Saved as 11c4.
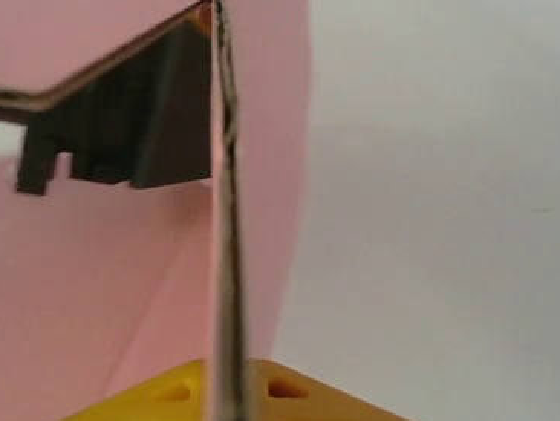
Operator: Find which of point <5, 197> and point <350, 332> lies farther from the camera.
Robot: point <5, 197>
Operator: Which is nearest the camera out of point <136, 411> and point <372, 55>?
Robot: point <136, 411>
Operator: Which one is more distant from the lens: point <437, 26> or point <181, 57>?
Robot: point <437, 26>
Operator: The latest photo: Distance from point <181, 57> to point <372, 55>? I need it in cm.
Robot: 34.6
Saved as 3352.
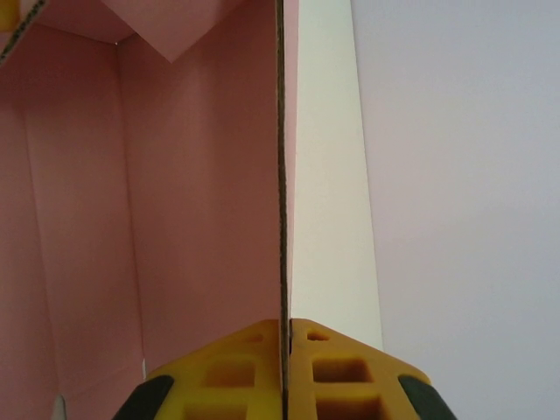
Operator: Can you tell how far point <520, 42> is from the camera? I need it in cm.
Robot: 38.4
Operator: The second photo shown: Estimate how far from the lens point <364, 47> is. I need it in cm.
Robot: 47.1
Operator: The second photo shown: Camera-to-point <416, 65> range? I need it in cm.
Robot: 44.3
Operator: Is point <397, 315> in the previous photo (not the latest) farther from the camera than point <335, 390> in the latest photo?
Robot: Yes
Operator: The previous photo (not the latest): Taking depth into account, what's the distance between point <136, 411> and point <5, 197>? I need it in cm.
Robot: 40.7
